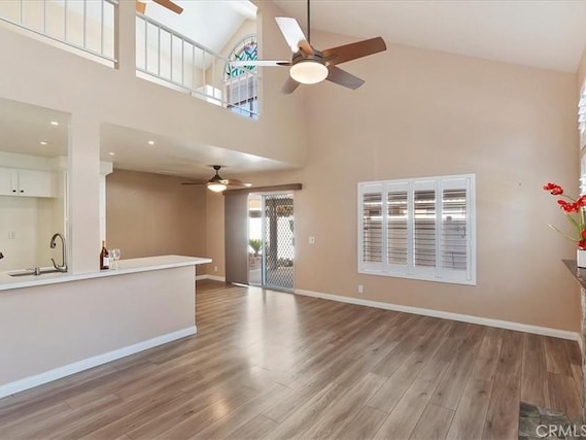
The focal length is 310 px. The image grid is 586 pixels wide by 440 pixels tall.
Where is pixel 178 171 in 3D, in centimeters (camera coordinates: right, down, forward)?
(-243, -103, 676)

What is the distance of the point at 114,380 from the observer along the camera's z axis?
3034 millimetres

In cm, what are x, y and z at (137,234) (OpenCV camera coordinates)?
(-338, 31, 693)

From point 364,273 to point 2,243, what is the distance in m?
6.02

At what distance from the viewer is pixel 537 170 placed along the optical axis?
4.06 metres

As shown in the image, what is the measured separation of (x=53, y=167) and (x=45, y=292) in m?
3.48

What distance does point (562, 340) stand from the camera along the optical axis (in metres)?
3.88

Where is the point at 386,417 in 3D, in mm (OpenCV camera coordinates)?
(725, 1527, 2410)

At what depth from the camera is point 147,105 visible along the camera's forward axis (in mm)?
3675

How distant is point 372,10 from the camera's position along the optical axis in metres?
4.33

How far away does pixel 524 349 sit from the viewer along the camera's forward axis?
3616 millimetres

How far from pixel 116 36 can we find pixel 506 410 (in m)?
5.12

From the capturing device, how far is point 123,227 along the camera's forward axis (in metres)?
6.68

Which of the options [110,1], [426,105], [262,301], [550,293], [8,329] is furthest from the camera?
[262,301]

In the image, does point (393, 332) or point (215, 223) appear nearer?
point (393, 332)

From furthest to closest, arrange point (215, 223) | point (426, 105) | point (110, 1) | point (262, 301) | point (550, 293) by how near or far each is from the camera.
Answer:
point (215, 223) → point (262, 301) → point (426, 105) → point (550, 293) → point (110, 1)

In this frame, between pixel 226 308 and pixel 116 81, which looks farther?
pixel 226 308

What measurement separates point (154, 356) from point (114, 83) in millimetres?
3000

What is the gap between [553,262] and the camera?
13.1ft

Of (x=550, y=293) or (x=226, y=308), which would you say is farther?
(x=226, y=308)

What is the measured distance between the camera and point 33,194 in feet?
17.3

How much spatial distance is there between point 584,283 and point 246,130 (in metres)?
4.36

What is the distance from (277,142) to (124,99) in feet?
8.65
